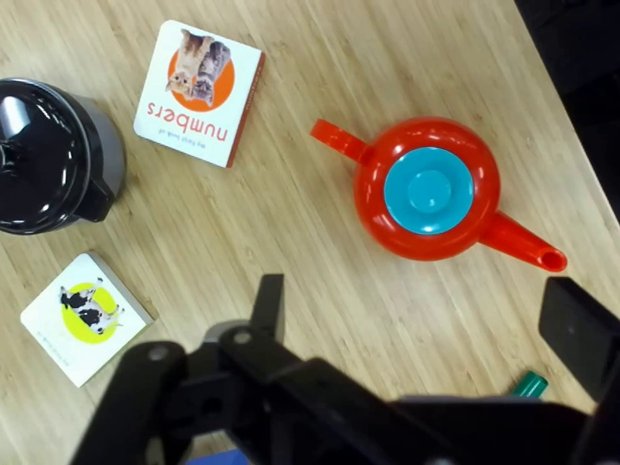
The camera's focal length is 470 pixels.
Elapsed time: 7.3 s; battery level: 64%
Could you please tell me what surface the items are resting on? A light wood-grain surface.
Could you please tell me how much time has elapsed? The elapsed time is 7.3 s.
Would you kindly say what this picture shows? It shows a red teapot with a blue lid, a black lidded pot and two small square books on a wood-grain surface, with black gripper parts in the foreground.
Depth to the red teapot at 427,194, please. The red teapot at 427,194 has a depth from the camera of 30.1 centimetres.
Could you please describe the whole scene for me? A wood-grain surface is seen from above, holding a red teapot with a blue lid, a dark pot with a shiny black lid, and two small white books with animal pictures on their covers. Black gripper parts cover much of the lower edge, with a green cylindrical object and something blue partly visible near them. A dark area fills the upper right corner.
